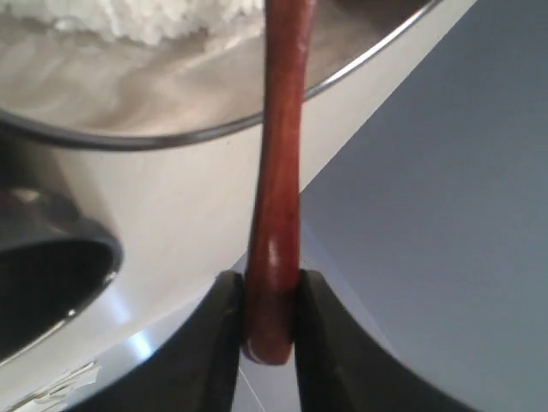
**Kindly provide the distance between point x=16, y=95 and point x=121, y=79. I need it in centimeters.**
Approximately 3.9cm

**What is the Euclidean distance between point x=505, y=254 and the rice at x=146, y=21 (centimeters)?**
Approximately 67.0cm

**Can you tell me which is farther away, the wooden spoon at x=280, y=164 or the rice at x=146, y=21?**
The rice

